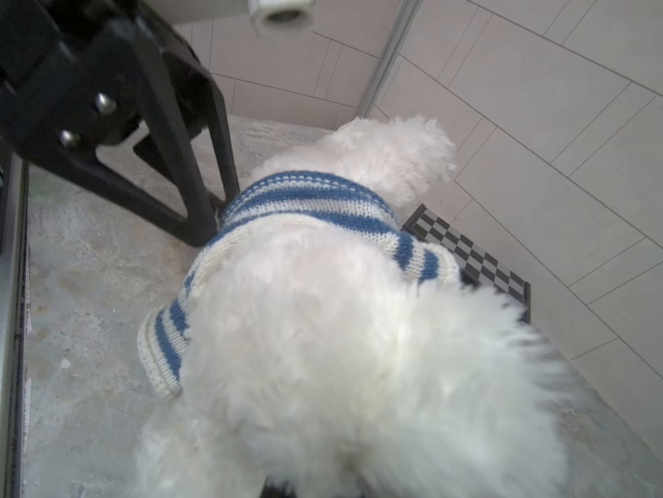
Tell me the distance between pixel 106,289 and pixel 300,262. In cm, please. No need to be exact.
I get 29 centimeters.
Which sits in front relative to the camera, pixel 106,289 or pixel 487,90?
The closer one is pixel 106,289.
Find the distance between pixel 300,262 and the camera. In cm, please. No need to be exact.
It's 8 centimeters away.
